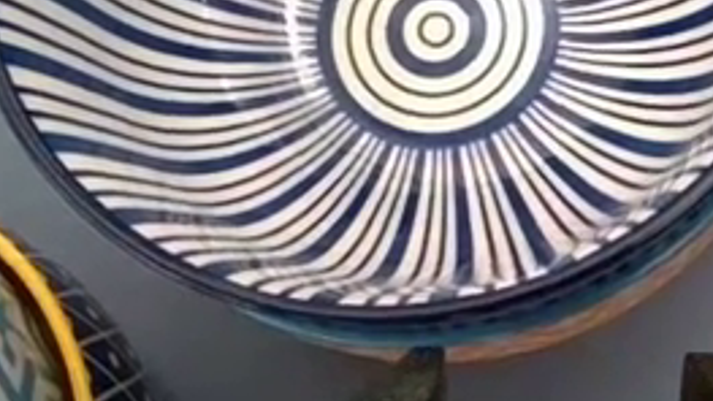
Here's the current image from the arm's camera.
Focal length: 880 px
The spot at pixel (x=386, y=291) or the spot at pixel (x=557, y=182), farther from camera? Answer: the spot at pixel (x=557, y=182)
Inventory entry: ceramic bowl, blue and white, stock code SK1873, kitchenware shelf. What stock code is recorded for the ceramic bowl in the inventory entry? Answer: Stock code SK1873
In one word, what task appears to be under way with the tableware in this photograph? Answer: Stacking
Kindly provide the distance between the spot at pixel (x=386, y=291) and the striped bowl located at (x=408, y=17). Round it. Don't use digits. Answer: six centimetres
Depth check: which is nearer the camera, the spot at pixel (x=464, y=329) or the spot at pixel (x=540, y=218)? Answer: the spot at pixel (x=464, y=329)
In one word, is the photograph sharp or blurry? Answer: Blurry
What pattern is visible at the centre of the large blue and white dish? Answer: The centre of the dish shows a pattern of concentric rings.
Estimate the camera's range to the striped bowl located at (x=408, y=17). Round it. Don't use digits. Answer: seventeen centimetres
